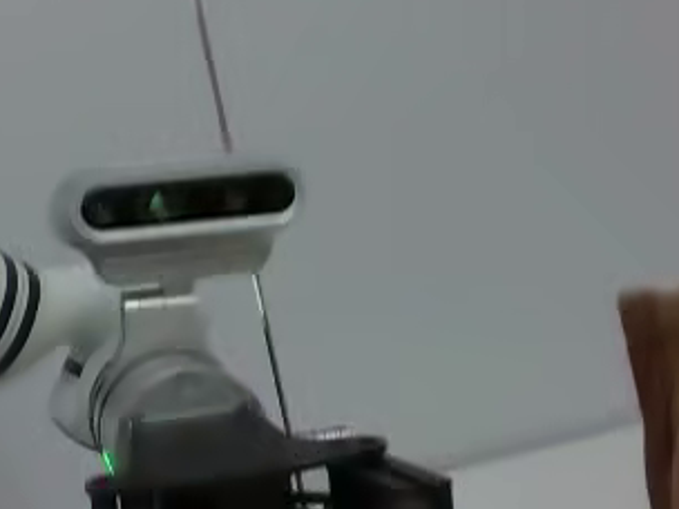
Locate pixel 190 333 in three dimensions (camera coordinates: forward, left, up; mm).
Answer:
(570, 63, -34)

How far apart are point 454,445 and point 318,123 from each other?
0.847 feet

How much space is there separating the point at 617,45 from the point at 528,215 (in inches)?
5.47

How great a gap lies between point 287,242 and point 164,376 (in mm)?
408

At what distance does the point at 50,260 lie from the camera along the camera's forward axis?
2.973 ft

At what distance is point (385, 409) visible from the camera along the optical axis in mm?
985

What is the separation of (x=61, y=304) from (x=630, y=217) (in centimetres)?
53.1

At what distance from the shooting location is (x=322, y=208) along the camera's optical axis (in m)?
0.95

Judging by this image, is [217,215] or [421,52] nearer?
[217,215]

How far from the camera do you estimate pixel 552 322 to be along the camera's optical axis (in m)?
1.01

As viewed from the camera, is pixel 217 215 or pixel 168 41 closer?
pixel 217 215

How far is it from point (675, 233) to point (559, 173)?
4.02 inches

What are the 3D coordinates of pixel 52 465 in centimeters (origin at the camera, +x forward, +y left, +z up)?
(90.2, 19.3, -14.2)

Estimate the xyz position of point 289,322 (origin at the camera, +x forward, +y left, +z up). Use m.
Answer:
(0.959, 0.036, -0.048)

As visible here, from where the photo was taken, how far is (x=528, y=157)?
3.244 feet

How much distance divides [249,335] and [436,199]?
16.7cm

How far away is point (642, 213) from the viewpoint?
1014 mm

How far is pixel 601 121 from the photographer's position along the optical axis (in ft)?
3.28

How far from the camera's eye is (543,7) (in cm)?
97.9

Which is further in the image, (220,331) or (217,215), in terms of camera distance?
(220,331)

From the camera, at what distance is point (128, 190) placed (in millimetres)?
529
